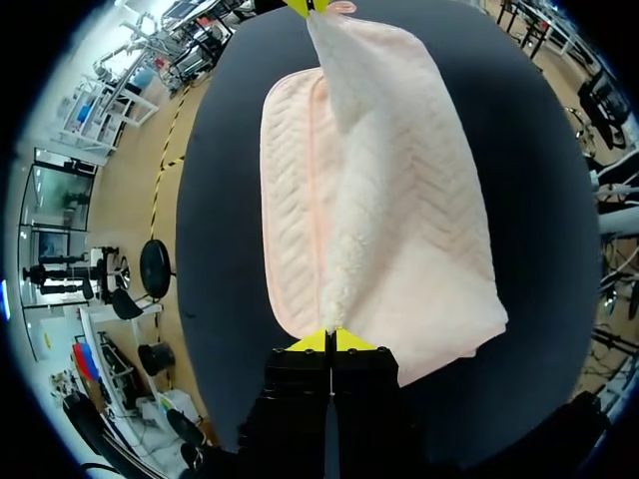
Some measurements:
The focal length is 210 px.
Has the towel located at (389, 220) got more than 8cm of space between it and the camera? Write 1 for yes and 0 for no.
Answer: 1
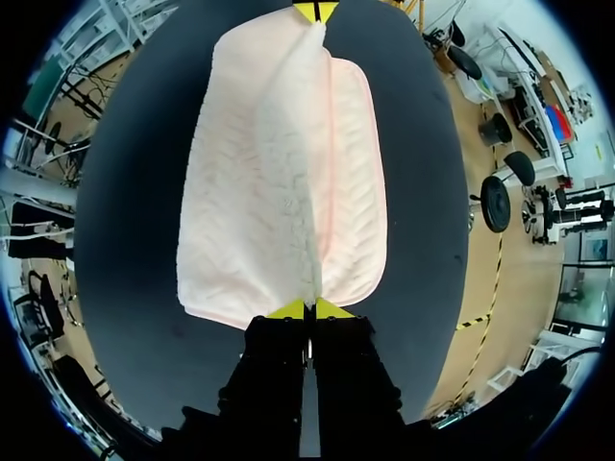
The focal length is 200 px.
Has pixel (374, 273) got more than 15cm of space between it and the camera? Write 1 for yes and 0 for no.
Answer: 1
